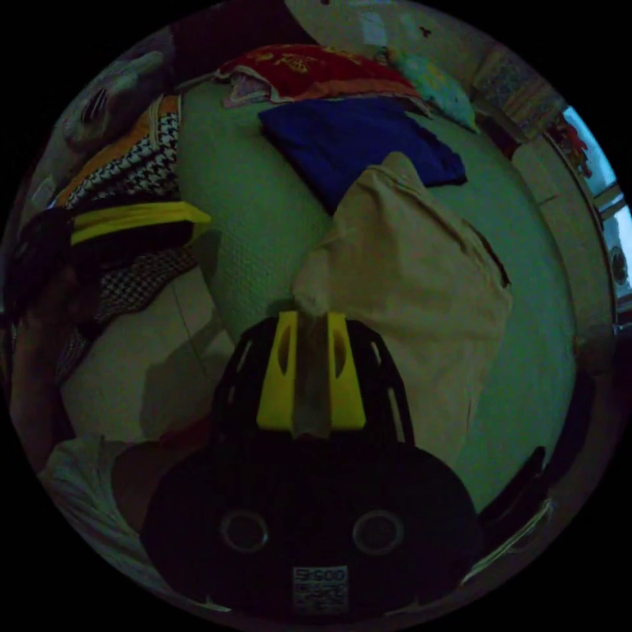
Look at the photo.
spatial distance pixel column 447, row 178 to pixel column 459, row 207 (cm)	6.6
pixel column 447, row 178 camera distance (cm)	24.7
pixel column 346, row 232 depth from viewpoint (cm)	19.5
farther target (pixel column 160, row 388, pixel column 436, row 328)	pixel column 160, row 388
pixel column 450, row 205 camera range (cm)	26.6
